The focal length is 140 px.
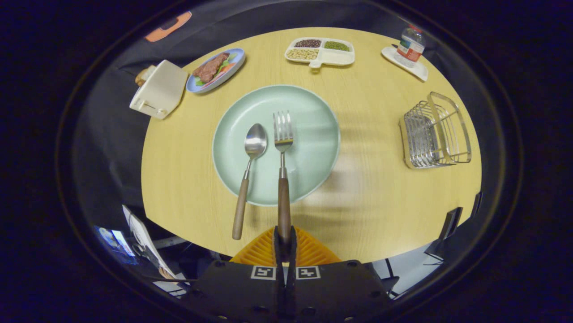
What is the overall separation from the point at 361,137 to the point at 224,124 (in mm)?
226

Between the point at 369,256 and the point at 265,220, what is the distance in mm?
194

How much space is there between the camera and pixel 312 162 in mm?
203

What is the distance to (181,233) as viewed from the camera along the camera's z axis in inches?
9.59

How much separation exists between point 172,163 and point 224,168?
0.198 m

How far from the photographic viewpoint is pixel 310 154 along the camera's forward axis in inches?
8.08

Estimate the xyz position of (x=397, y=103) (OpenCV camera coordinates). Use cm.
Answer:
(20.6, -13.3, 19.4)

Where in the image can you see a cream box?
(159,89)

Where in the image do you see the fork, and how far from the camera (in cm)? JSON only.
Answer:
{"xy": [282, 147], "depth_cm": 19.2}

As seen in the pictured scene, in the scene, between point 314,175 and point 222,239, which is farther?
point 222,239

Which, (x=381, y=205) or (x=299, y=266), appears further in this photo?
(x=381, y=205)

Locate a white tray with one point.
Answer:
[422,72]

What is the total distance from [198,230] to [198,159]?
0.177 metres

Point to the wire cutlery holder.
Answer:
[434,132]

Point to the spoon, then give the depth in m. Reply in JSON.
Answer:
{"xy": [248, 172], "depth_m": 0.199}

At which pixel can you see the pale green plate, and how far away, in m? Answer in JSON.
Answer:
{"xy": [313, 134], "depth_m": 0.208}

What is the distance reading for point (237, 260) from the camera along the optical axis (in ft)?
0.240

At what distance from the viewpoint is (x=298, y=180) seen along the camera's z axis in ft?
0.662

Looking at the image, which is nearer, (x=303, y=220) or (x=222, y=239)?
(x=303, y=220)

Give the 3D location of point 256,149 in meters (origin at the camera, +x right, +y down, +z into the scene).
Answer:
(-0.053, -0.025, 0.217)

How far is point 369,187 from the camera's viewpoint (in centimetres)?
18.5

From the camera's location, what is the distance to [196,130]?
0.266m

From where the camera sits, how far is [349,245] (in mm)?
175
